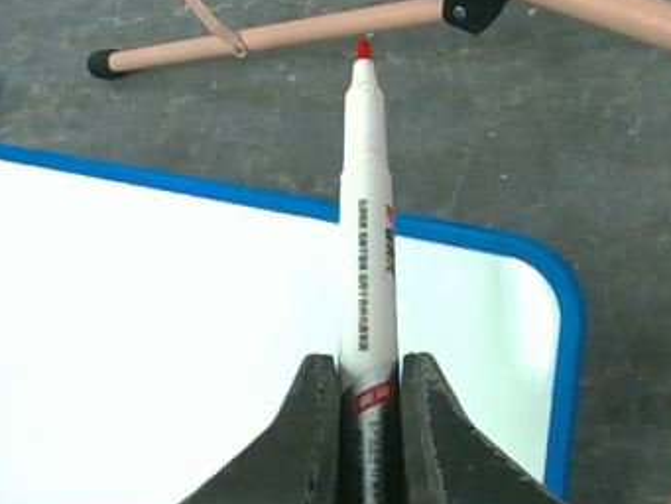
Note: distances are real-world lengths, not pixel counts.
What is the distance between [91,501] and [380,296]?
26.0cm

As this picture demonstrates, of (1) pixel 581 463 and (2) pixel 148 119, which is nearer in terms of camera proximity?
(1) pixel 581 463

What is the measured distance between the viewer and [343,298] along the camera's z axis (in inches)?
5.74

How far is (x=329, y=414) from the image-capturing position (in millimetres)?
111

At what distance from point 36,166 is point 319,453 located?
26.1 cm

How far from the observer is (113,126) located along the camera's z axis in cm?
58.4

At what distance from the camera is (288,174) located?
0.492 meters

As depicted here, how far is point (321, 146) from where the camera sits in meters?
0.487

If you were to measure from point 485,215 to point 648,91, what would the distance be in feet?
0.319

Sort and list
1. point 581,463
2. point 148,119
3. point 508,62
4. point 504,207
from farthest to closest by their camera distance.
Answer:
point 148,119
point 508,62
point 504,207
point 581,463

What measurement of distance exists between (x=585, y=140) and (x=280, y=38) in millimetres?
178

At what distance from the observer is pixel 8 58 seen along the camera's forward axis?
67.7 cm

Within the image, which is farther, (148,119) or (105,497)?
(148,119)

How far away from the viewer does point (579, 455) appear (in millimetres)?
354

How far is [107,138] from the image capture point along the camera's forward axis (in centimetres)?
58.3

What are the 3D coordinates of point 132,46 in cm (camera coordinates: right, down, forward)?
(-14.1, -14.3, 60.7)

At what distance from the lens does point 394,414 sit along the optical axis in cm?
11.5

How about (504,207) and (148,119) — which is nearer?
(504,207)

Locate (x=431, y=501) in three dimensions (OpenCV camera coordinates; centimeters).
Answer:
(1.0, 2.4, 8.3)

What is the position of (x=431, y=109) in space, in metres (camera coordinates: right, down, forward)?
(0.053, -0.077, 0.458)

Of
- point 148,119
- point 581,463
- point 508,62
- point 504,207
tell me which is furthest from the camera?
point 148,119

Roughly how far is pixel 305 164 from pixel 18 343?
195mm

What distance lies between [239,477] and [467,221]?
34.1cm
